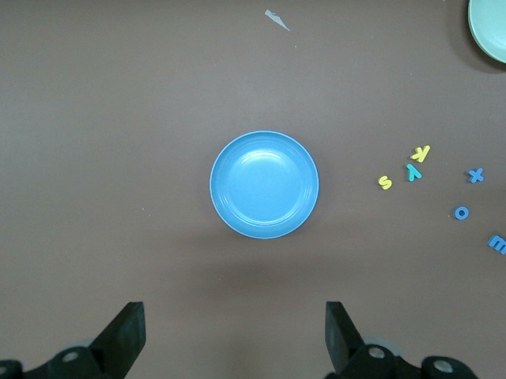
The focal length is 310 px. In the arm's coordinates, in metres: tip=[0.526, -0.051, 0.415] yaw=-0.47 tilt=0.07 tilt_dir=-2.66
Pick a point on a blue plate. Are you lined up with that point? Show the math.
Blue plate: at (264, 174)
Spot straight below the gripper: (258, 194)
Error right in the picture ≈ 0.011 m
Error up in the picture ≈ 0.038 m
Picture right, in the arm's axes = (cos(yaw), sin(yaw)) = (cos(-0.47), sin(-0.47)) = (0.892, -0.453)
Picture up, in the arm's axes = (-sin(yaw), cos(yaw)) = (0.453, 0.892)
Move = error right × picture right + error up × picture up = 0.011 × (0.892, -0.453) + 0.038 × (0.453, 0.892) = (0.027, 0.029) m
Target = tip + move = (0.526, -0.051) + (0.027, 0.029) = (0.553, -0.022) m
Length of the move = √(0.027² + 0.029²) = 0.040 m
Lined up (within 0.02 m)? 0.040 ≥ 0.02, so no
